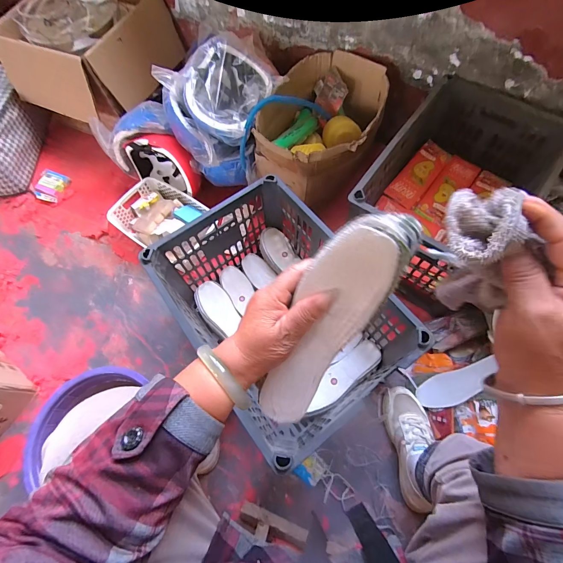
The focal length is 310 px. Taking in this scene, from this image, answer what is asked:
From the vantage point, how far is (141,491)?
25.4 cm

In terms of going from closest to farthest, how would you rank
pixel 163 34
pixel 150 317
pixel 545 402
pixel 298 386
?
1. pixel 545 402
2. pixel 298 386
3. pixel 150 317
4. pixel 163 34

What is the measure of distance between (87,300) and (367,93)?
39.83 inches

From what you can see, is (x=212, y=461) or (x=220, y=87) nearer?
(x=212, y=461)

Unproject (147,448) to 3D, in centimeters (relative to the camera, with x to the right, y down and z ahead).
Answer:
(-11.0, 13.7, 25.5)

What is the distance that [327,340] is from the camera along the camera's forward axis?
0.973 ft

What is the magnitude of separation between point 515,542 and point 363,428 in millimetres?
526

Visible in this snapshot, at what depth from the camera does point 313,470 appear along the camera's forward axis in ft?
2.296

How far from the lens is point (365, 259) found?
25.0 centimetres

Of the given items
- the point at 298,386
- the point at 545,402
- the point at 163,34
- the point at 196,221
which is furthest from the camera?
the point at 163,34

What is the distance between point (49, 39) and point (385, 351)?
130.7 cm

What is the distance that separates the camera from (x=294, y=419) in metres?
0.320

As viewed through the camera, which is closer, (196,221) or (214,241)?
(196,221)

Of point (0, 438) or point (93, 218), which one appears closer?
point (0, 438)

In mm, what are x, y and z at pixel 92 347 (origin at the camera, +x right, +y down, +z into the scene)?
(-523, 182, 859)

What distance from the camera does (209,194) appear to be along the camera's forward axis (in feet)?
3.325

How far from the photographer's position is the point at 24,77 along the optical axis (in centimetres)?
96.3

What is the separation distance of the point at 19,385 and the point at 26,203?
0.629m

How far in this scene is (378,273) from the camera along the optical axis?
0.251 m

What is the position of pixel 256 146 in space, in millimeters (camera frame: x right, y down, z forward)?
(-65, -359, 826)

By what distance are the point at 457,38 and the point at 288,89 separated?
0.421 meters

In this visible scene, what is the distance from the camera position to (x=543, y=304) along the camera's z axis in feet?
0.672

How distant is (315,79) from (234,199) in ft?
1.667
